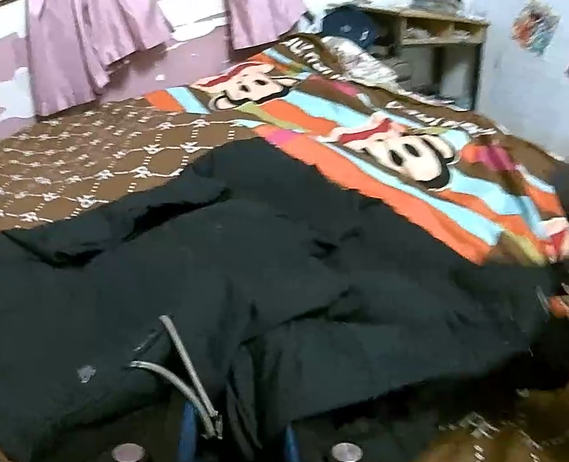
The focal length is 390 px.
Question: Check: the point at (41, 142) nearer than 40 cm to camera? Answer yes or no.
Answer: no

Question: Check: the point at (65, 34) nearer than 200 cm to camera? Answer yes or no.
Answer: yes

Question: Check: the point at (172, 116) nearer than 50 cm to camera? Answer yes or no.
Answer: no

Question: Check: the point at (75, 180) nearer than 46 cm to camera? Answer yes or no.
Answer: no

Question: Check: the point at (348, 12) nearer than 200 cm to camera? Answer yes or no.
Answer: yes

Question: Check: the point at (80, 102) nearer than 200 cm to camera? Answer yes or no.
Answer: yes

